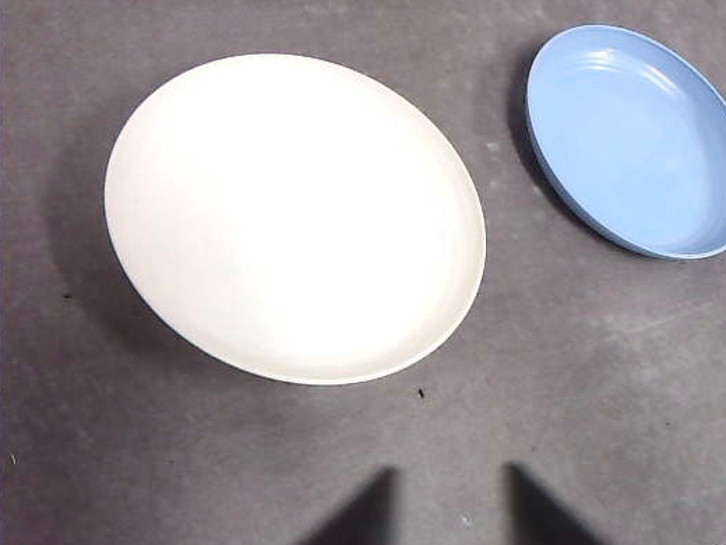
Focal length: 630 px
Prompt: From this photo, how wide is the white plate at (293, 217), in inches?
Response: about 7.9 in

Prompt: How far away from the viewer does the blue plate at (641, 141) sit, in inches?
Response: about 19.5 in

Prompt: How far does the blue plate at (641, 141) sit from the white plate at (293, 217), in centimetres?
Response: about 28.4 cm

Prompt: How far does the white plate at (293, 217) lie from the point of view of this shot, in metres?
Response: about 0.362 m

